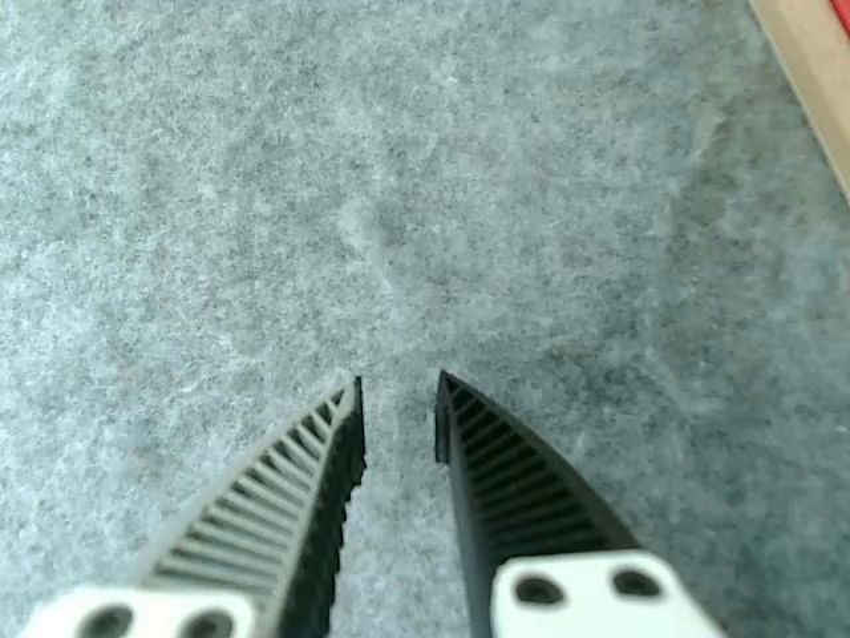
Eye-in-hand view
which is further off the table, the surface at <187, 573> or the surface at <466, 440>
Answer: The surface at <187, 573>.
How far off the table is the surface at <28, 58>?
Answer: About 0.0 centimetres.
